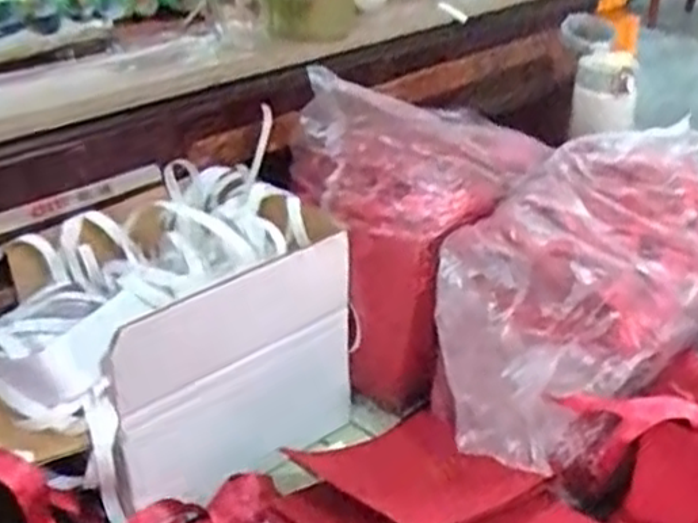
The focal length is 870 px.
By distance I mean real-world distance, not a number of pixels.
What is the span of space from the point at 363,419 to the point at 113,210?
25.2 cm

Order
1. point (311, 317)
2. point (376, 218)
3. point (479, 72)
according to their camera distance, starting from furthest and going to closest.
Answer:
point (479, 72) → point (376, 218) → point (311, 317)

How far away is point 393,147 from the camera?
0.641 m

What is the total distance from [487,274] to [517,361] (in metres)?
0.067

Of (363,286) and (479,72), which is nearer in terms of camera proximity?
(363,286)

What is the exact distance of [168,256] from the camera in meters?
0.600

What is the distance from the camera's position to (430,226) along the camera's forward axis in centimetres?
65.9

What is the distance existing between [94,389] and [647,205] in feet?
1.360

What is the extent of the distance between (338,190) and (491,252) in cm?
13.9

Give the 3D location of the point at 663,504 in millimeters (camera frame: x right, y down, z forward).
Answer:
(186, 144, 507)

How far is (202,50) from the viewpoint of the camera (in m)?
0.722

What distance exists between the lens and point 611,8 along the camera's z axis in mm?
1999

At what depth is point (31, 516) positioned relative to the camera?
51.2cm

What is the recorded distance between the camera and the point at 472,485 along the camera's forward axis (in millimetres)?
557

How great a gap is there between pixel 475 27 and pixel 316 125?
0.278 metres

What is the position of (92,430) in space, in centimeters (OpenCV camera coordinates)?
(-15.8, 10.4, 54.4)

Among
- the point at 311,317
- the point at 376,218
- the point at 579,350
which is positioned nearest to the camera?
the point at 579,350

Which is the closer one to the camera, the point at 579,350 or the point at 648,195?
the point at 579,350

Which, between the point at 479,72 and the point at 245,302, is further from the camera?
the point at 479,72

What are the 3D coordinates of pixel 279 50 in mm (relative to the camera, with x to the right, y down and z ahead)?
(-58, -179, 740)

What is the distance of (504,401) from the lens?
0.567m

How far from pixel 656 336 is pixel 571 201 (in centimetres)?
12.9

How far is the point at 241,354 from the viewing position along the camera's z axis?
57.5 centimetres
